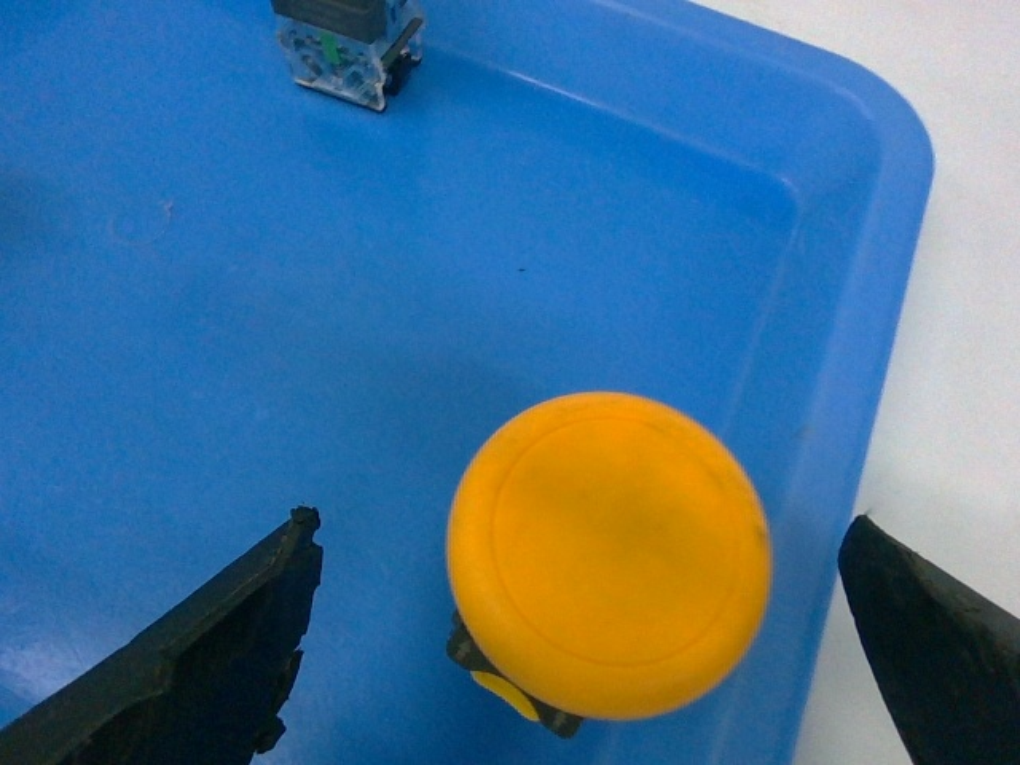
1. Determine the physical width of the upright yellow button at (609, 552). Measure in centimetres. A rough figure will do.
4 centimetres
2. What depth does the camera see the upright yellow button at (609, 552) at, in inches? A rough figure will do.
3 inches
